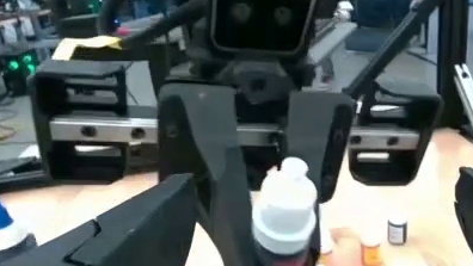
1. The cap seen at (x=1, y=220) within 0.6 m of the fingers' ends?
Yes.
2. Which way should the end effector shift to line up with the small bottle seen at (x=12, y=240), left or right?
Left.
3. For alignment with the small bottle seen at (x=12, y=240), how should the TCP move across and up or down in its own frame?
Left: 22.3 cm, down: 13.9 cm.
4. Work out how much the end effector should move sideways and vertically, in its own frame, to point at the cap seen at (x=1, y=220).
Left: 23.0 cm, down: 12.3 cm.
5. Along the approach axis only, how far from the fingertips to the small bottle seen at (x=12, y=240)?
Approximately 14.7 cm.
